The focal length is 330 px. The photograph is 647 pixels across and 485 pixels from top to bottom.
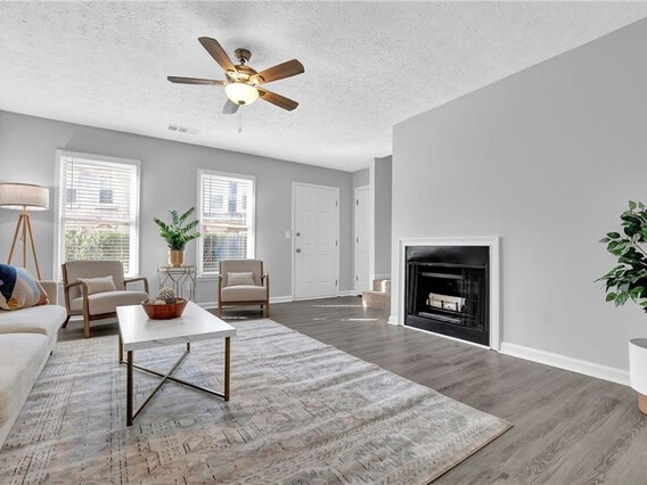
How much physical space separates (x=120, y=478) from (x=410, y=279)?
3413mm

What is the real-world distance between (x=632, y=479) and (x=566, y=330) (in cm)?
152

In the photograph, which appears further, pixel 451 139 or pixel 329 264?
pixel 329 264

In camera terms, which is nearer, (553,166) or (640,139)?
(640,139)

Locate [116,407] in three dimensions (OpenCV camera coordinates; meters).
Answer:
(-1.25, 0.99, 1.97)

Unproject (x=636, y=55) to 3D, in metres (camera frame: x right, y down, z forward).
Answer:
(2.29, -1.37, 2.47)

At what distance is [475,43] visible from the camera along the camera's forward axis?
2677mm

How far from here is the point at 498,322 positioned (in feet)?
10.6

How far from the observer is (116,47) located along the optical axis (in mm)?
2693

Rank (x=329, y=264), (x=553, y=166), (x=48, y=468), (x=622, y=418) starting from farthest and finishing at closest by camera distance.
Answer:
(x=329, y=264) → (x=553, y=166) → (x=622, y=418) → (x=48, y=468)

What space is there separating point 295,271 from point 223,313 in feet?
6.01

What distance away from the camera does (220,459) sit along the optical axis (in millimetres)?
1507

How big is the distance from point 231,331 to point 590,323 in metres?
2.73

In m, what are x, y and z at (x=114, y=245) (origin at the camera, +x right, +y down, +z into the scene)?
(-2.95, 0.04, 4.61)

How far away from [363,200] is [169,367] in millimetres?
5078

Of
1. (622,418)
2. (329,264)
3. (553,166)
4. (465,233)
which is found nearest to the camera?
(622,418)

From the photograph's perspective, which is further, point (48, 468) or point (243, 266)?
point (243, 266)

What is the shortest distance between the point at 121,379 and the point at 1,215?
317 cm

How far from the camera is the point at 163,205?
4938 millimetres

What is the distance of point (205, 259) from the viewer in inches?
211

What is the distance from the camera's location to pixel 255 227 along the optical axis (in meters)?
5.83

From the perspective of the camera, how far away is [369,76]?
320 centimetres

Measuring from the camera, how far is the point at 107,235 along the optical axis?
4568mm
